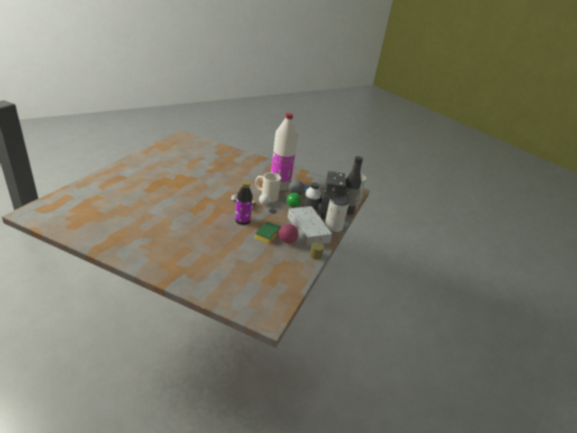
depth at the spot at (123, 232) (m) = 1.36
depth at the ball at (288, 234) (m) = 1.37
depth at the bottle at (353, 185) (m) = 1.54
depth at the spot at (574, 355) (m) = 2.00
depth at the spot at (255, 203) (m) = 1.58
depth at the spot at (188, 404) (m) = 1.56
